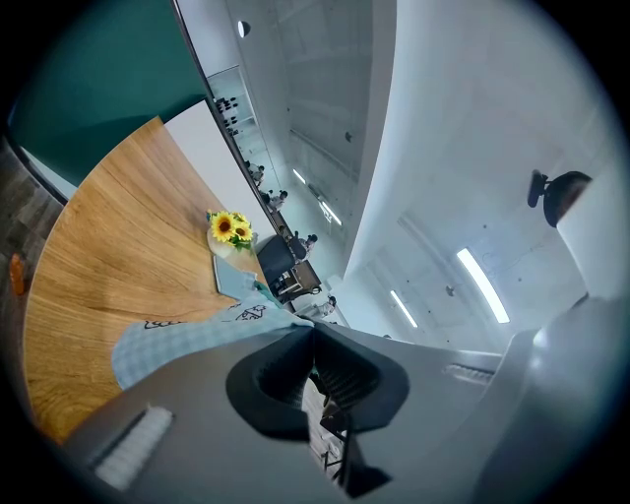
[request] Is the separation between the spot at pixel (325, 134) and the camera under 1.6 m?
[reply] No.
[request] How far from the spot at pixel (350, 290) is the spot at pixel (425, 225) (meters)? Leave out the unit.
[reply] 3.05
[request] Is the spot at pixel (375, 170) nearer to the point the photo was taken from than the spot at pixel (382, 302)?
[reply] Yes.
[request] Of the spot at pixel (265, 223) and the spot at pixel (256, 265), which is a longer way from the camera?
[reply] spot at pixel (265, 223)
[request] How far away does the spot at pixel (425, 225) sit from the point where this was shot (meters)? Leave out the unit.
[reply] 2.45
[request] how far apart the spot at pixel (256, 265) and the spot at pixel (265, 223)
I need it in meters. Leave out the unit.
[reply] 0.38
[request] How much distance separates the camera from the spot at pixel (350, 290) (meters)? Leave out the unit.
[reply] 4.71
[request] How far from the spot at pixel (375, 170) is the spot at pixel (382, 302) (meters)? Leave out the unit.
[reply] 4.22
